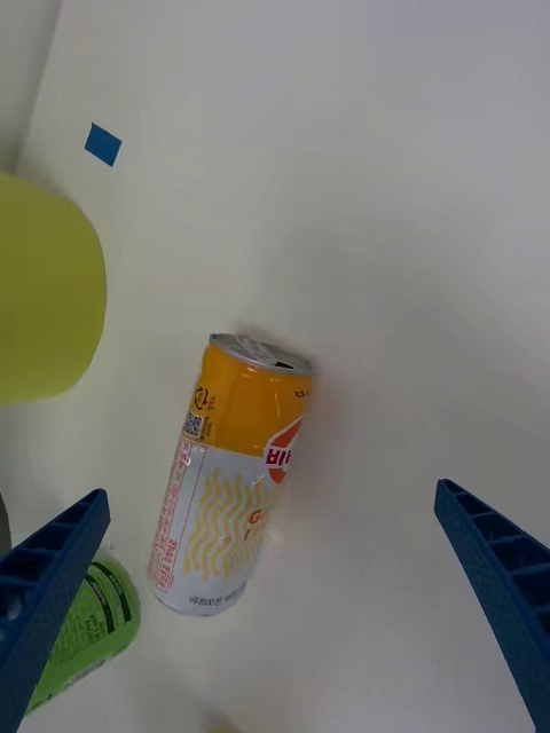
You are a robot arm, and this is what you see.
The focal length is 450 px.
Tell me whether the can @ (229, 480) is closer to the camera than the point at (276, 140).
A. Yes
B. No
A
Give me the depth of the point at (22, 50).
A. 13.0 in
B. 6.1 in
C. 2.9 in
A
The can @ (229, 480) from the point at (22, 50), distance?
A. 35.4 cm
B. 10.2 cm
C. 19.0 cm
A
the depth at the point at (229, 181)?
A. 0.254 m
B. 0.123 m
A
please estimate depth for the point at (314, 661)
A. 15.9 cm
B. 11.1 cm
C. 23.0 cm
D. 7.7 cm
C
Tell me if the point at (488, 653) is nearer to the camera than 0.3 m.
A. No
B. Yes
B
